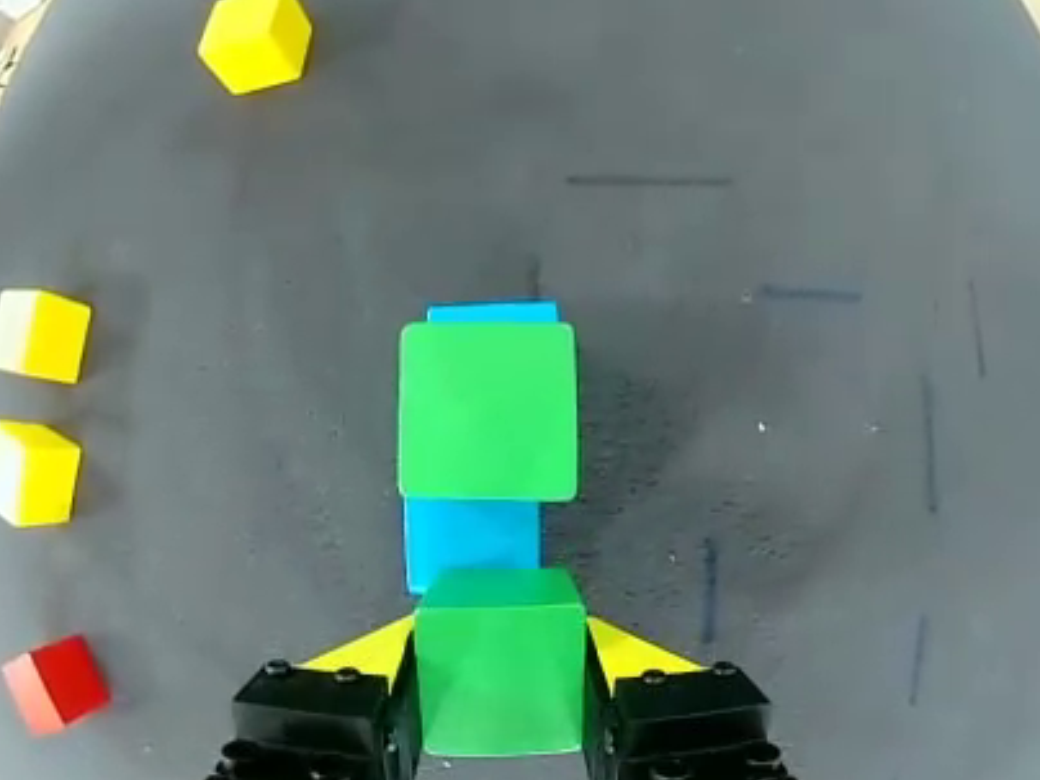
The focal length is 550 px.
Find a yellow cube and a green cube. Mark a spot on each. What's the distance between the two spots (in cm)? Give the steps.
Yellow cube: pixel (256, 39), depth ≈ 13.3 cm
Green cube: pixel (490, 392), depth ≈ 9.0 cm
Offset across the image ≈ 15.1 cm
Depth offset = 13.3 − 9.0 = 4.3 cm
Straight-line distance = √(offset across the image² + depth offset²) = √(15.1² + 4.3²) = 15.7 cm
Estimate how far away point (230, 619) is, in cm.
14.8
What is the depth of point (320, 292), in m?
0.153
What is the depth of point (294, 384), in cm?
15.1
